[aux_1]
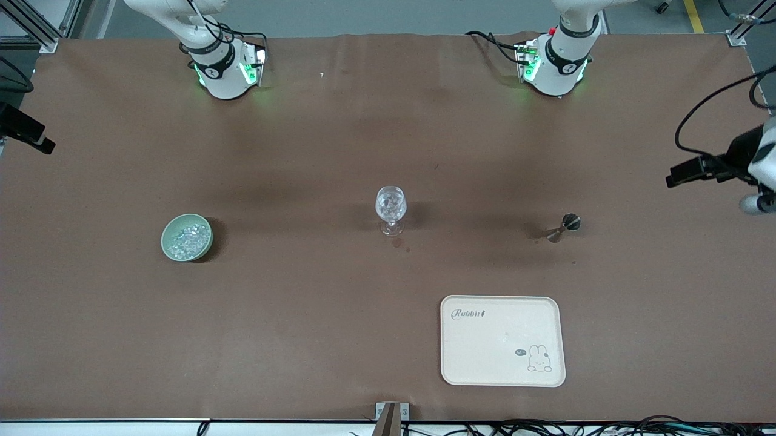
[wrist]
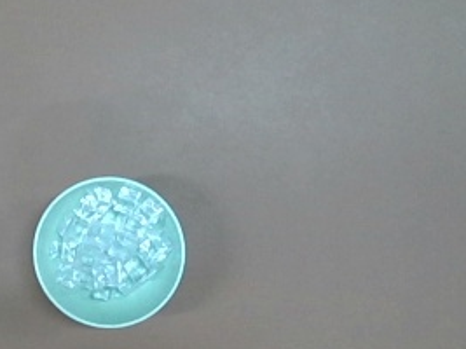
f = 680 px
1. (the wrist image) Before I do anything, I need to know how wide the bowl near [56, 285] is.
13.6 cm
